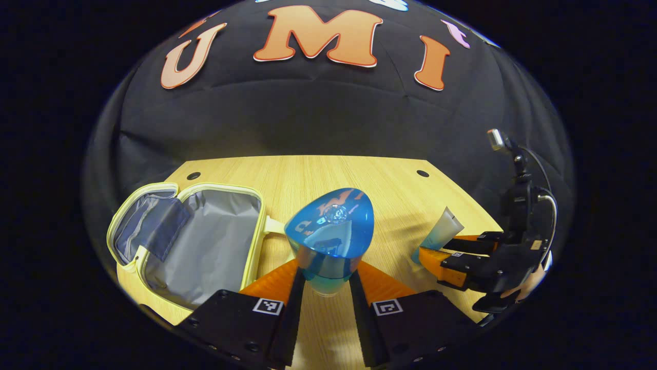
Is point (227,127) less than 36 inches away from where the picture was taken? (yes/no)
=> Yes.
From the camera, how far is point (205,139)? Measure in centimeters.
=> 44.6
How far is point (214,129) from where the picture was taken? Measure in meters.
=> 0.423
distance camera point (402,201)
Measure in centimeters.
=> 42.1
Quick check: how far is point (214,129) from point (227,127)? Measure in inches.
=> 2.0
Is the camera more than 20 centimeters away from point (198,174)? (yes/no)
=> Yes.
